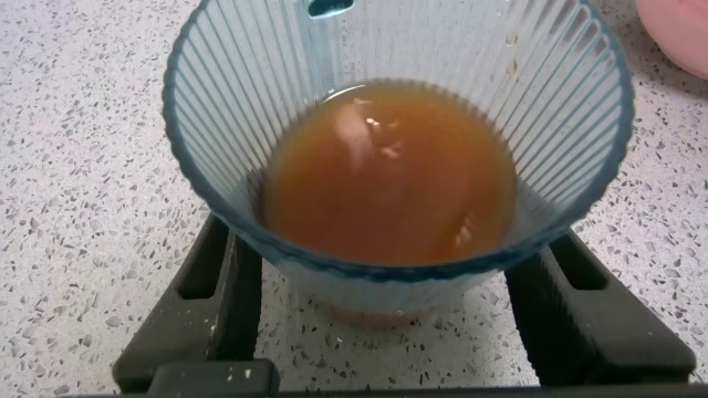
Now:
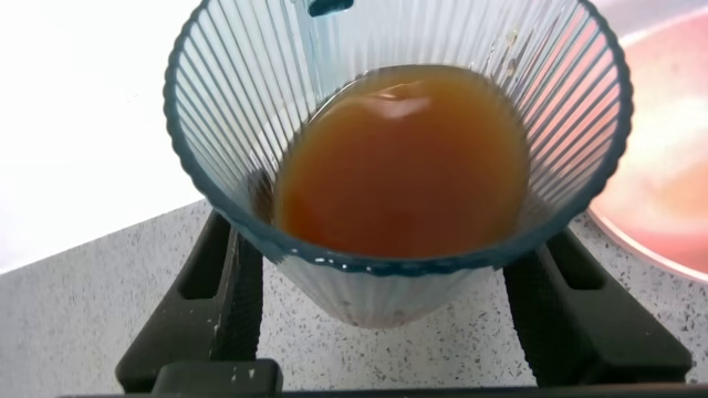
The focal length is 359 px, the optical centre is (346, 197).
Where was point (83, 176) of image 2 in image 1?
out of view
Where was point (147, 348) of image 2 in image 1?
on the gripper
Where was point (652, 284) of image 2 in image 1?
[688, 120]
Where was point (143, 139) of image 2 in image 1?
out of view
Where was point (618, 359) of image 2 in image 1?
on the gripper
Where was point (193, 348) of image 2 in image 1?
on the gripper
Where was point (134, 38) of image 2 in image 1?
out of view
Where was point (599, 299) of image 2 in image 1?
on the gripper
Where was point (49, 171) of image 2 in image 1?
out of view
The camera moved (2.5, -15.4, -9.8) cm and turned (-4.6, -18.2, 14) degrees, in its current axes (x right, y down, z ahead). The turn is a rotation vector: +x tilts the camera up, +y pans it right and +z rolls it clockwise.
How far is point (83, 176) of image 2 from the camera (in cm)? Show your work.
Same point in image 1: out of view, so can't triangulate
Depth: about 36.4 cm
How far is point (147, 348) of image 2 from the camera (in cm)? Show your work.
Same point in image 1: it moves with the camera, so can't triangulate
Depth: about 6.8 cm
